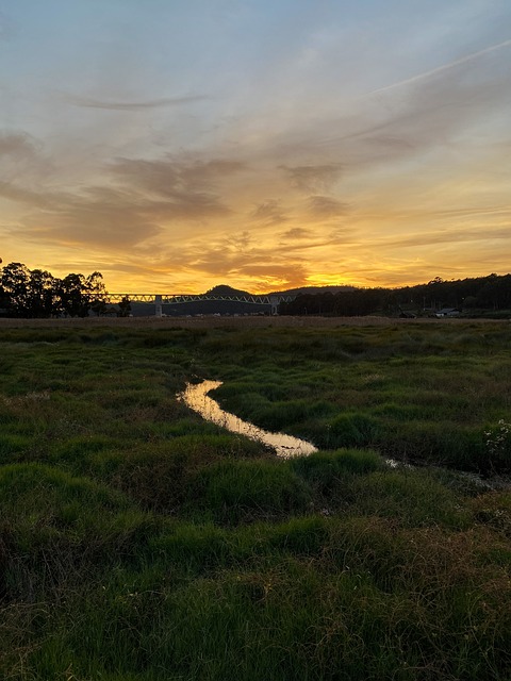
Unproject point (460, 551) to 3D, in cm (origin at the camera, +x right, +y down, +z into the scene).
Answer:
(224, 231, 480)

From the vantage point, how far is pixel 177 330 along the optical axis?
49.8 m

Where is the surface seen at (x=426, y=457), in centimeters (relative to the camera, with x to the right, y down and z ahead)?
(419, 286, 1079)

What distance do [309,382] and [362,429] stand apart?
6875 millimetres

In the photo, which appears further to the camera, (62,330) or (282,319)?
(282,319)

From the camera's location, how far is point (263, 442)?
473 inches

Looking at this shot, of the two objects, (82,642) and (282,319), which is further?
(282,319)

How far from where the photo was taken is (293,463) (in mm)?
8961

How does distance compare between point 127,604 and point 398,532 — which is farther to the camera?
point 398,532

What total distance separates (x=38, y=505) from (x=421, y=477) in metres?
6.61

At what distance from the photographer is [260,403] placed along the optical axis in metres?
16.1

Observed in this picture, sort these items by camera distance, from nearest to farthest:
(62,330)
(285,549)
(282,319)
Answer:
(285,549) → (62,330) → (282,319)

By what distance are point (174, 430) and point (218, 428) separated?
1.33m

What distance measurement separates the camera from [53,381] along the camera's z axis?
18719 mm

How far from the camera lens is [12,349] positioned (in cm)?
3275

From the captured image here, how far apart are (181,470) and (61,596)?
3794 mm

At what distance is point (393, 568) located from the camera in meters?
4.76

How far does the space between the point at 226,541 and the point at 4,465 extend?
5.18 meters

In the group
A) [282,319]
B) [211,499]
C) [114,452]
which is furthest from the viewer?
[282,319]

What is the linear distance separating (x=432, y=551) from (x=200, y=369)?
72.9 feet

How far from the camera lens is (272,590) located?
4391 mm

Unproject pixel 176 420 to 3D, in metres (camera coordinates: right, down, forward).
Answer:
(-2.35, 2.39, 13.07)

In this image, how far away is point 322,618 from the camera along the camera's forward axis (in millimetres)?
4020
